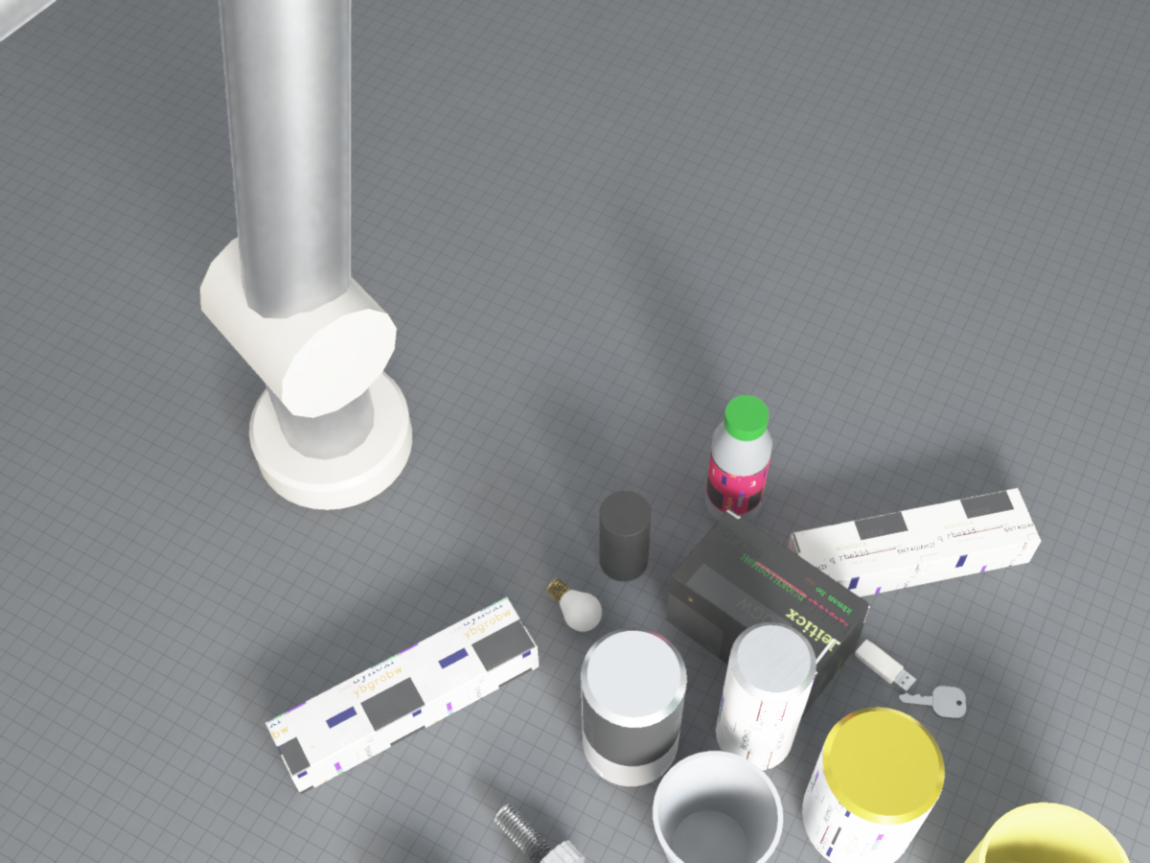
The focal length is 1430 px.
* **nearer to lens (the can located at <872, 786> / the bulb located at <576, 606>):** can
* **point <744, 432> / the can located at <872, 786> distance (inches):** 10.0
* **which farther point <1094, 845> vs the key located at <940, 702>:** key located at <940, 702>
* **distance between the bottle located at <739, 459> and the bulb located at <576, 606> (inches):** 6.1
* **camera-to-bottle located at <739, 459> distance (inches):** 39.6
* **true distance point <546, 742> to the key located at <940, 702> (inches):** 10.9
